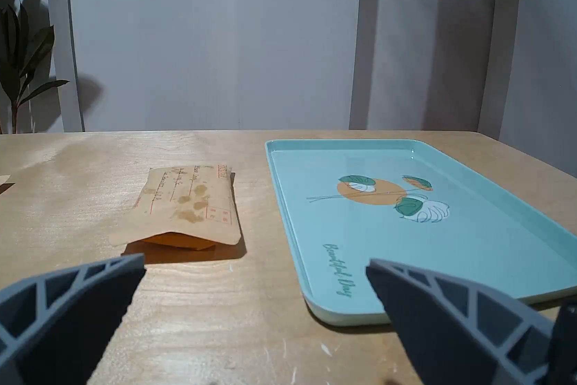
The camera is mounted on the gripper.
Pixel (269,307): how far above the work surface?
0.0 inches

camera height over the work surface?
5.8 inches

